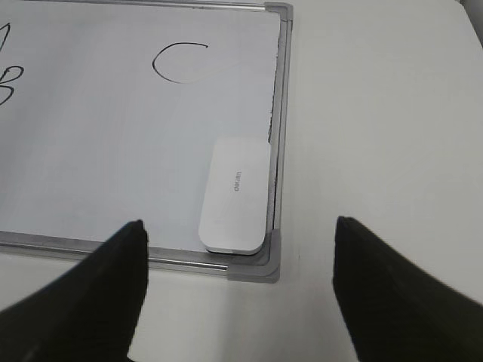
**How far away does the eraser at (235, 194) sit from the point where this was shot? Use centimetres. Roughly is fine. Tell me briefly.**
The eraser at (235, 194) lies at roughly 35cm from the camera.

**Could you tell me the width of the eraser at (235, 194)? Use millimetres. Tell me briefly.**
Side to side, the width of the eraser at (235, 194) is about 61mm.

